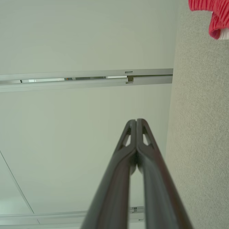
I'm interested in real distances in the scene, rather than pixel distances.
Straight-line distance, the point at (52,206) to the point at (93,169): 48 cm.
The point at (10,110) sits 87 cm from the camera.
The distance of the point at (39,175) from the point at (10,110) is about 46 cm.
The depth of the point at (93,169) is 107 cm.
